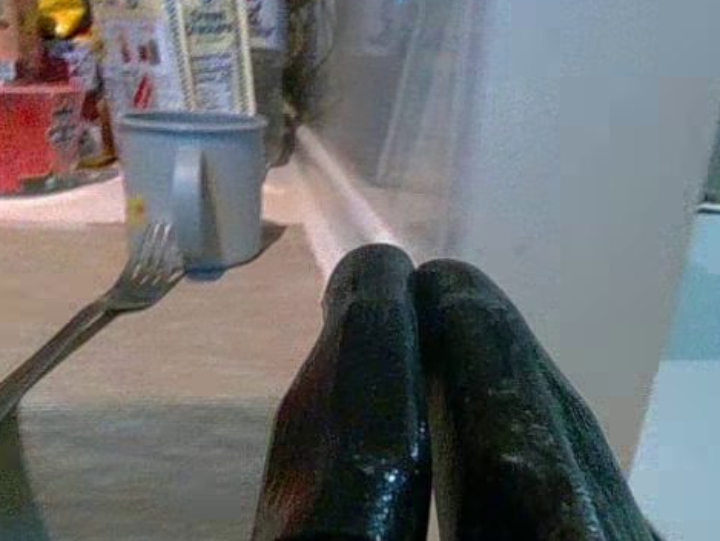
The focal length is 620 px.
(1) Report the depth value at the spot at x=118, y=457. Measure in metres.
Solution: Roughly 0.223 metres
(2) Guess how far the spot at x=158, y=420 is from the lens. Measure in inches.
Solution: Roughly 8.7 inches
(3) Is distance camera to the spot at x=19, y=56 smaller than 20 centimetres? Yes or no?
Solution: No
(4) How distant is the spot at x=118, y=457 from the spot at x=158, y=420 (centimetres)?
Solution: Roughly 2.0 centimetres
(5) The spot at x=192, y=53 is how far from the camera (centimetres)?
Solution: Roughly 49.2 centimetres
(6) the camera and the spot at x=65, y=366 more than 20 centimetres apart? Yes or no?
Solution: Yes
